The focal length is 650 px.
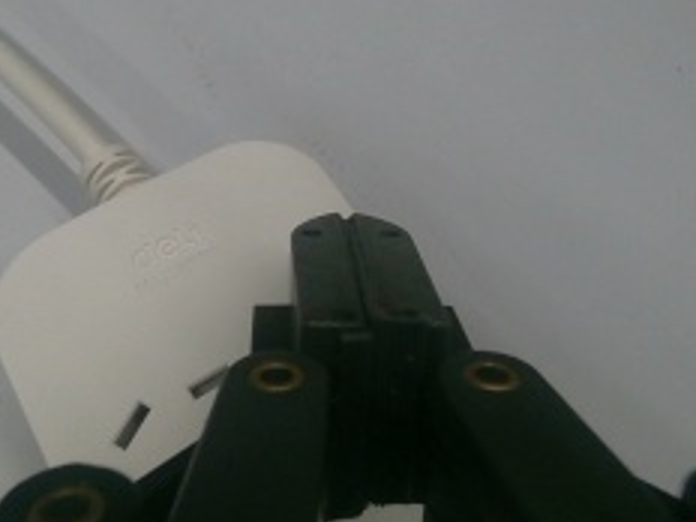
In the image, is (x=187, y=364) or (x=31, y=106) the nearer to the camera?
(x=187, y=364)

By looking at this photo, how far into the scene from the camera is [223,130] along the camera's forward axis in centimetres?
16.2

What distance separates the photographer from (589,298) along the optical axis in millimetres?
158

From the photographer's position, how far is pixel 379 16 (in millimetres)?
185

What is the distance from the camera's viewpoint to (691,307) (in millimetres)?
161

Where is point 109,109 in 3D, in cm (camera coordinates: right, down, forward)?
(-6.1, -3.9, 16.0)

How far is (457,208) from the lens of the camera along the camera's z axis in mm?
163

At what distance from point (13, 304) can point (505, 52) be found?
0.14 meters

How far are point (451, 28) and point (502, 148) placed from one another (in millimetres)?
41

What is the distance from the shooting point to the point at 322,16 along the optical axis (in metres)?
0.18

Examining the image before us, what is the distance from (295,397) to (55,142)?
4.64 inches

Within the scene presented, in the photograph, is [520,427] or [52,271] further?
[52,271]

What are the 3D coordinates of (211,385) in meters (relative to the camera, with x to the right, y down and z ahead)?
(-0.022, 0.020, 0.106)

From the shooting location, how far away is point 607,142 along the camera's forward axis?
17.8 cm

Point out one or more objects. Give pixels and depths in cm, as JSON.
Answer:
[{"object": "strip", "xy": [136, 277], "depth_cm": 11.1}]

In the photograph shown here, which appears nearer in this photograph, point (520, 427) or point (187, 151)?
point (520, 427)

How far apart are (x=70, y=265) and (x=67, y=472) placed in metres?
0.06

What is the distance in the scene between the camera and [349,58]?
17.8 centimetres
